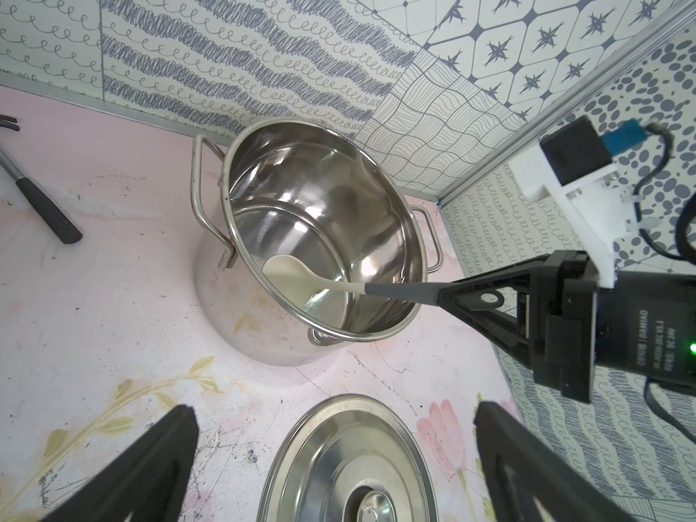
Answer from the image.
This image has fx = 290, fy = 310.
Prompt: Along the direction of approach, how far does the hammer located at <14, 168> lie ahead of the tips? A rough figure will do.
Response: 26cm

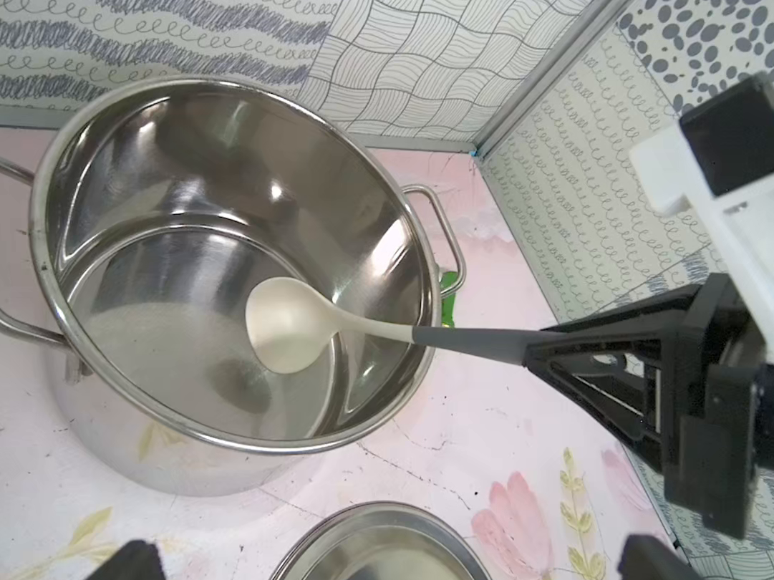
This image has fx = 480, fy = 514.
Prompt: Along the direction of approach, how far does the spoon located at <288, 324> lie ahead of the tips? A rough figure will do.
Response: 28cm

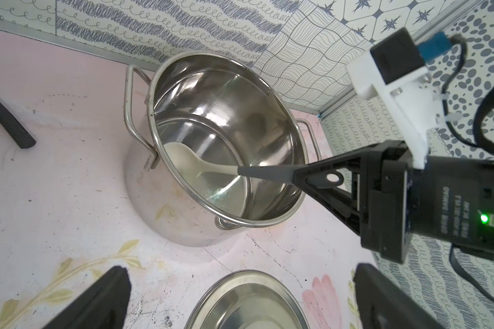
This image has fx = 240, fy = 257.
Prompt: Along the direction of approach, how far does the steel pot located at <208, 96> lie ahead of the tips? A rough figure will do.
Response: 39cm

